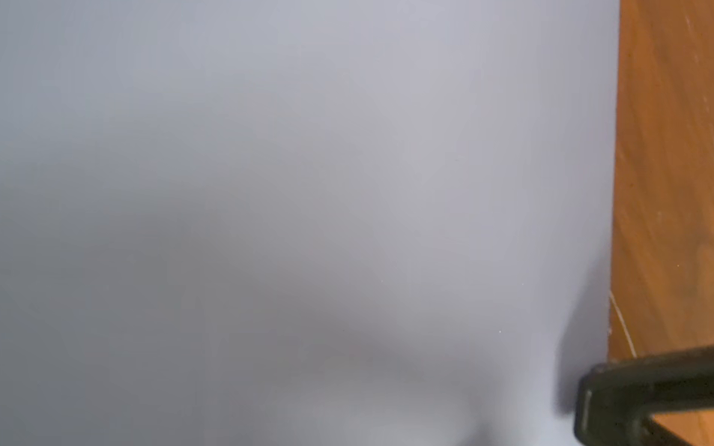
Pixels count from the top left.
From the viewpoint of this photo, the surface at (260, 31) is 10.5cm away.
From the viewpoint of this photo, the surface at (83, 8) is 9.8cm away.
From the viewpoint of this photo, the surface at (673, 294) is 13.7cm away.
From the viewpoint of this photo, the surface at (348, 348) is 10.4cm away.
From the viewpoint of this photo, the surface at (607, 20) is 13.7cm away.
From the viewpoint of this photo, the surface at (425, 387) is 10.8cm away.
